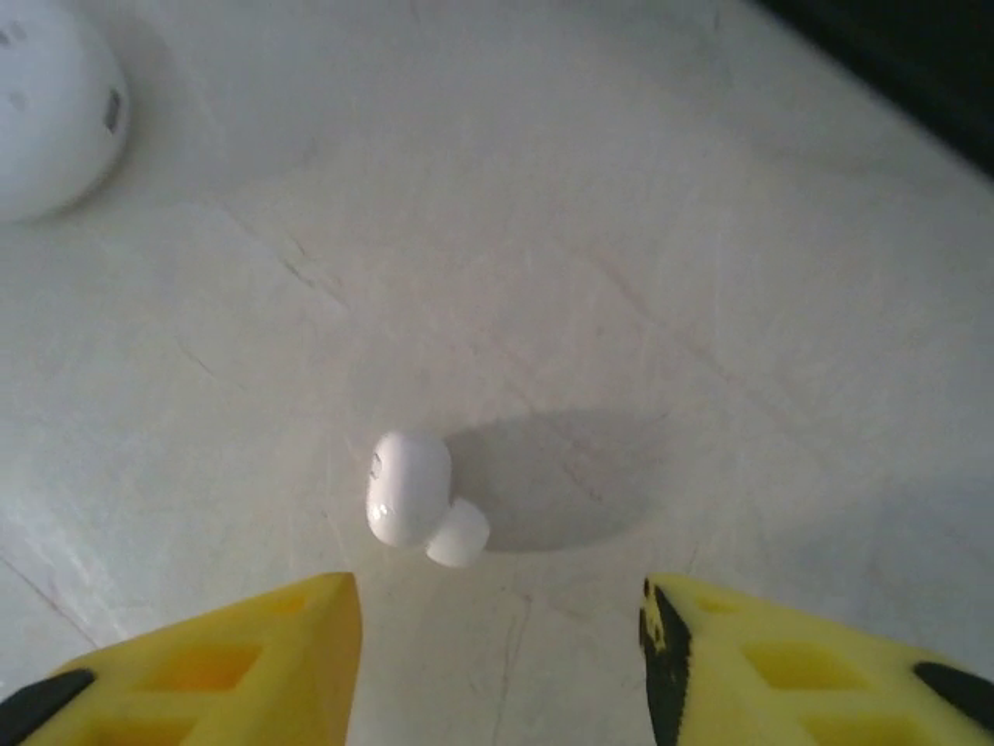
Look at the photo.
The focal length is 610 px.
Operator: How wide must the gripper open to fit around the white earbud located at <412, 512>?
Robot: 0.024 m
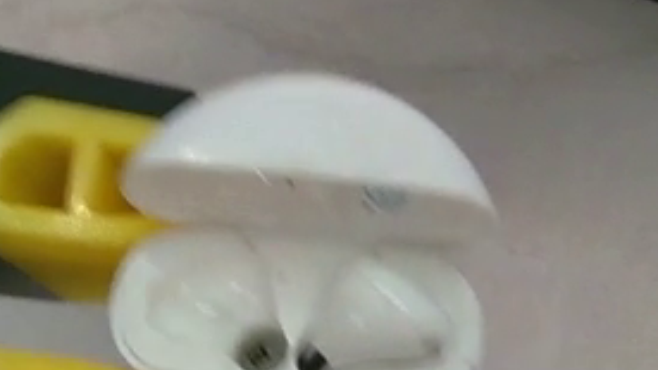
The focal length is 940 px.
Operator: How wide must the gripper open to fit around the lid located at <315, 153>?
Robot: 0.020 m
